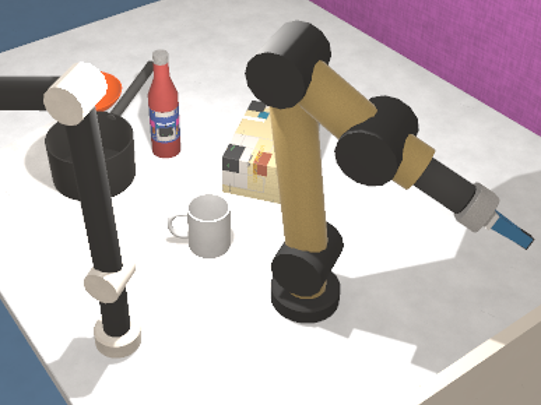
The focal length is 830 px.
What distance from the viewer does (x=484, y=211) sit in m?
1.097

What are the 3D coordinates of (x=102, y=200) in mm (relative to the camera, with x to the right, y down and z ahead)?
(-226, -2, 1113)

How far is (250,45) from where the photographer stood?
2.022 meters

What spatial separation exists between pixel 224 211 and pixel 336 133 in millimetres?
408

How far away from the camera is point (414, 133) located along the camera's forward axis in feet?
3.746

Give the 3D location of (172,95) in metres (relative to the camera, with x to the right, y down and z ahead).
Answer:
(-0.189, -0.207, 1.593)

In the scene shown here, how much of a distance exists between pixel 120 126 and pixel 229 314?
48.2cm

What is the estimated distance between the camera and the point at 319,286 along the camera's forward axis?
4.278 feet

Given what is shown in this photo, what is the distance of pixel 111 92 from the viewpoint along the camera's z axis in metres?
1.830

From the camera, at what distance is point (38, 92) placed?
100.7 cm

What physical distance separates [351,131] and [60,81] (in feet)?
1.243

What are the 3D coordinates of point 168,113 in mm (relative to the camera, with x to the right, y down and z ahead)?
(-199, -173, 1609)

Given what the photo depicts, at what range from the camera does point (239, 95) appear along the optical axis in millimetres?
1856

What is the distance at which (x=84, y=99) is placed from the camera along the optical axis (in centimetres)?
99.2

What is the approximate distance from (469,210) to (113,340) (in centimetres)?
56.8

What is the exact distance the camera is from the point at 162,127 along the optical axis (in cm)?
162.8
